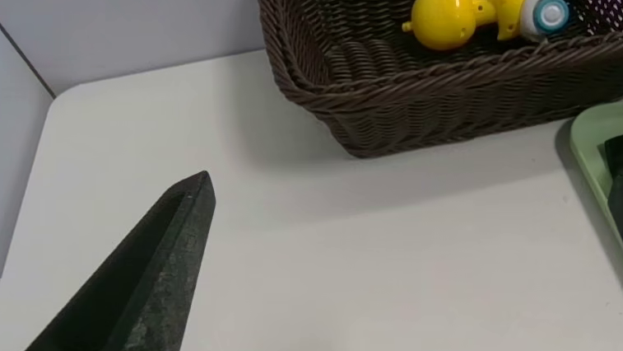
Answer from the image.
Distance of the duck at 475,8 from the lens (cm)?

I'd say 43.1 cm.

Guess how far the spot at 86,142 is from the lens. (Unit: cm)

Roughly 48.4 cm from the viewpoint.

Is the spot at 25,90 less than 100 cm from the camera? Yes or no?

Yes.

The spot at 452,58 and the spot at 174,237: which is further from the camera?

The spot at 452,58 is deeper.

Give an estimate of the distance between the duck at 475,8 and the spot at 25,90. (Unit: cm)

Best guess: 39.8 cm.

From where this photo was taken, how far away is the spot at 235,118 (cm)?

Its depth is about 46.8 cm.

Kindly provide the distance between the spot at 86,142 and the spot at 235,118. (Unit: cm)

Approximately 13.3 cm.

